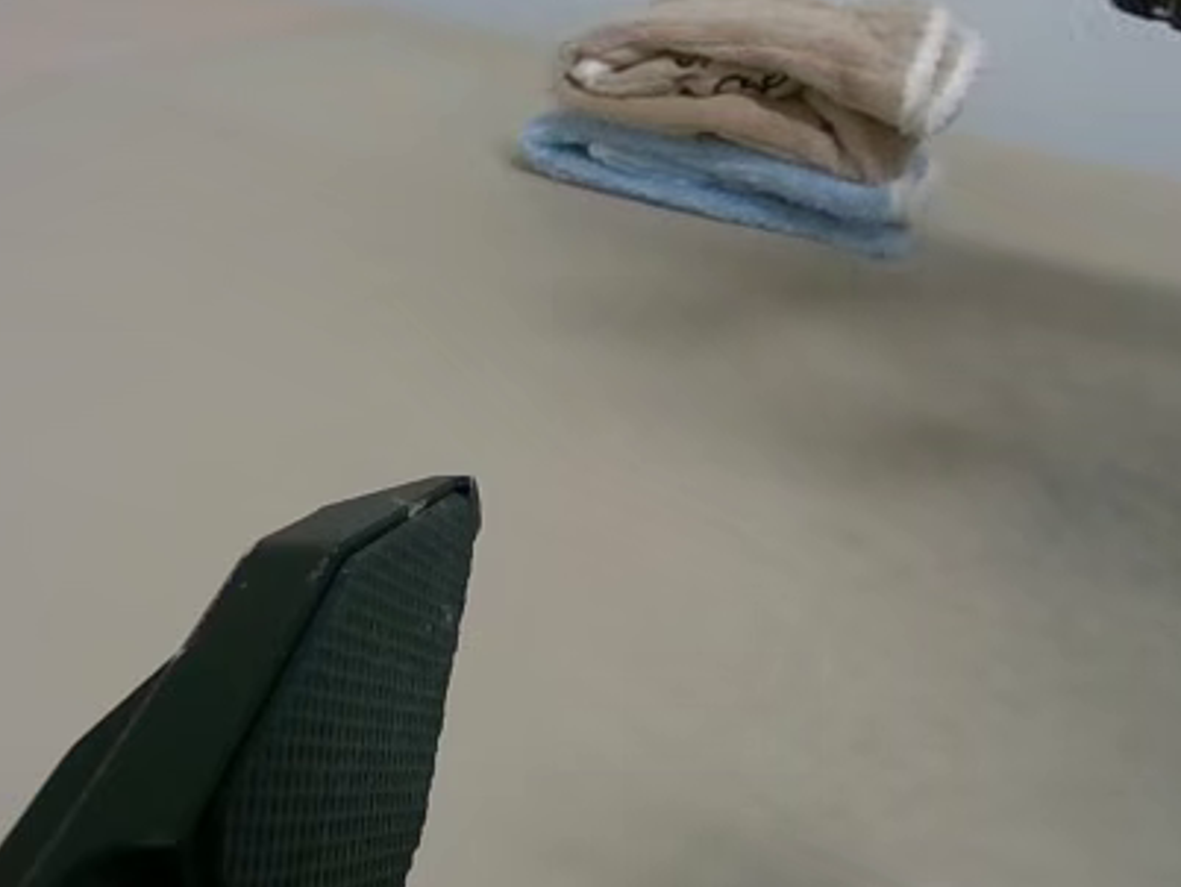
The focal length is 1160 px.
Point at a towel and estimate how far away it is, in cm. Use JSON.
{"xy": [794, 77], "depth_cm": 47.4}
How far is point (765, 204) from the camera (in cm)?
50.4
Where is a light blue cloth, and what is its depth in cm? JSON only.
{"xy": [718, 180], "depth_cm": 50.5}
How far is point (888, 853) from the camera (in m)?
0.197
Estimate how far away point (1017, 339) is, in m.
0.418
